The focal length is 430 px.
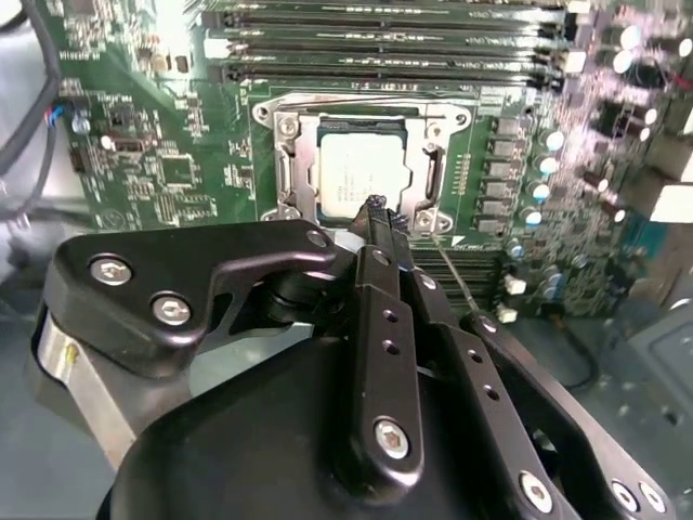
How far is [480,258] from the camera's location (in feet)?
0.792

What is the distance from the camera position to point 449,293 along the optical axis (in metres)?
0.253

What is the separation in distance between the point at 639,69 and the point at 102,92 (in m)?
0.244

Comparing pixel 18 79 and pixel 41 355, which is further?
pixel 18 79

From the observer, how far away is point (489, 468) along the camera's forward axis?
0.219 feet

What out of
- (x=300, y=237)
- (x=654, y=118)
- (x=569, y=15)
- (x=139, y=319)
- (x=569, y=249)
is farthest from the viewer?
(x=569, y=249)

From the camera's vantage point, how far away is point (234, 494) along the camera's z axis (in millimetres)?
53

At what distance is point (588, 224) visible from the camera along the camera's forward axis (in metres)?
0.234

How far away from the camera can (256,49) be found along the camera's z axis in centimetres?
18.5

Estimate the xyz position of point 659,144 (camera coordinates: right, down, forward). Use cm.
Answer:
(15.2, -5.4, 20.4)

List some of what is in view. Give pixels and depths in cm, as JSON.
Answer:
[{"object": "cpu", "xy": [357, 177], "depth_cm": 21.0}]

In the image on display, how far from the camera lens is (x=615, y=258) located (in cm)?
24.2

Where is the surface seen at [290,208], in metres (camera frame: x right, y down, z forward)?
(-0.028, -0.025, 0.221)

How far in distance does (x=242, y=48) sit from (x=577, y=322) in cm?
24.2

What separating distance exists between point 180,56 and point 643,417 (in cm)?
26.8

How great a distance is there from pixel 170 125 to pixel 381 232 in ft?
0.417

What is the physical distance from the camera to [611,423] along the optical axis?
0.201m

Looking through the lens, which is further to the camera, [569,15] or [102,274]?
[569,15]
